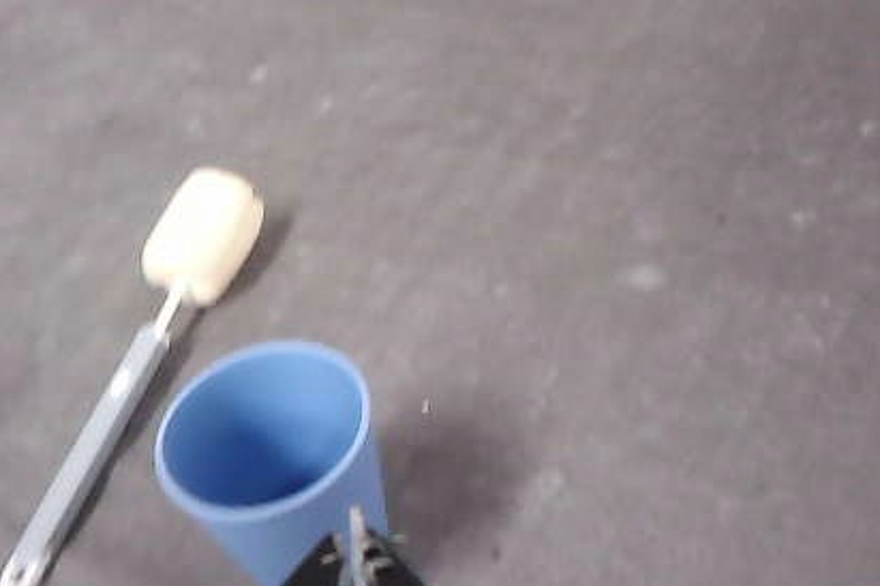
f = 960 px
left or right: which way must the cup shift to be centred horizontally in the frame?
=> Right.
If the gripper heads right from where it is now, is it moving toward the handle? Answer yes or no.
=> No.
